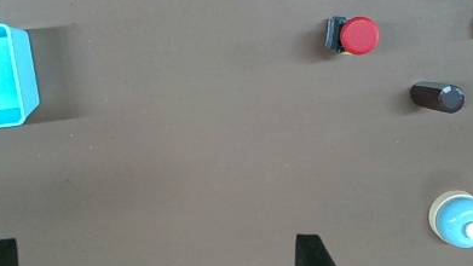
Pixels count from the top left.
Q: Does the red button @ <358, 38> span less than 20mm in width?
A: no
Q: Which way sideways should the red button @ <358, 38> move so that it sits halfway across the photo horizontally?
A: left
